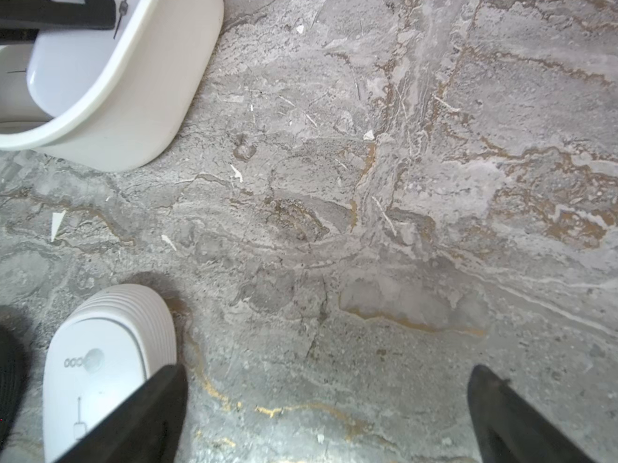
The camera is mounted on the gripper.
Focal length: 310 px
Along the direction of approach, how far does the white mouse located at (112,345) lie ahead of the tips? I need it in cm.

That'd be 3.9 cm.

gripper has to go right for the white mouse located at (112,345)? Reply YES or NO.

NO

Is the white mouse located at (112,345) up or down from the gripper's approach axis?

Move the gripper down.

